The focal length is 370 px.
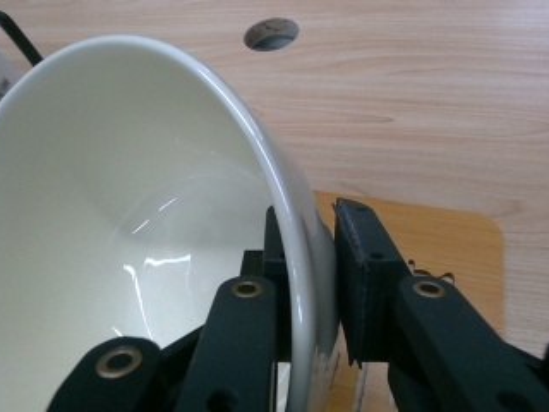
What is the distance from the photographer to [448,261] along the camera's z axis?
0.188m

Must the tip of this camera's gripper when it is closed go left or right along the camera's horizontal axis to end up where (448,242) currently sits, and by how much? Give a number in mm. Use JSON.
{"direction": "right", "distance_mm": 80}

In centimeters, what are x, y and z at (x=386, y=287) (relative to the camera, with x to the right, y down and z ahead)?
(2.2, 1.6, 7.3)

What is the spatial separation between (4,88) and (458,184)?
0.273 metres

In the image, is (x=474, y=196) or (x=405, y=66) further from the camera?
(x=405, y=66)

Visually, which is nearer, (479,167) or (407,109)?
(479,167)

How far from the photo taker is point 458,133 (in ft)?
0.763

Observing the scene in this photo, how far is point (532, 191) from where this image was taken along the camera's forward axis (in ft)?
0.661

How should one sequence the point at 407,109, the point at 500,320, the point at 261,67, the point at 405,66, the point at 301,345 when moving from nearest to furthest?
the point at 301,345 < the point at 500,320 < the point at 407,109 < the point at 405,66 < the point at 261,67

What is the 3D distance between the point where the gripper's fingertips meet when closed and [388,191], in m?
0.121

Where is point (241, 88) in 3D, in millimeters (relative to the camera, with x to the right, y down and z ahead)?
(-26, -93, 296)

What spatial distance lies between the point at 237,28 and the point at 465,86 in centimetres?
20.6

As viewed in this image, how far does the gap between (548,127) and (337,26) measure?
0.598 feet

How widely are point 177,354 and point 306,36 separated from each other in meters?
0.308

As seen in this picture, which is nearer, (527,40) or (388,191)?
(388,191)

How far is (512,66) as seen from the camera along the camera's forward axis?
0.837ft

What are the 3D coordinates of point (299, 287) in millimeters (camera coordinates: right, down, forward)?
(5, 15, 68)

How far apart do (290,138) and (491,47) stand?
166 millimetres

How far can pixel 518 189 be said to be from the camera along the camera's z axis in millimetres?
203

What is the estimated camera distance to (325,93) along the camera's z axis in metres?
0.275

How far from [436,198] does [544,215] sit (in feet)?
0.179

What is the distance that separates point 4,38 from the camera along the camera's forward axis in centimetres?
42.0

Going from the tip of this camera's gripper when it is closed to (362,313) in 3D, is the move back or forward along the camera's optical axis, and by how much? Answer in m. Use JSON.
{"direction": "back", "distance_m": 0.038}

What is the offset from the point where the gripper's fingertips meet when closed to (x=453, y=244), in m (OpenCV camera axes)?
(0.082, 0.014, 0.080)

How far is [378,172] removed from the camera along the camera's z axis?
227 mm

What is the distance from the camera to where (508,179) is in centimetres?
20.8

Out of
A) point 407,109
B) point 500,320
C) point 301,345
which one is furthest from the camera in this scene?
point 407,109
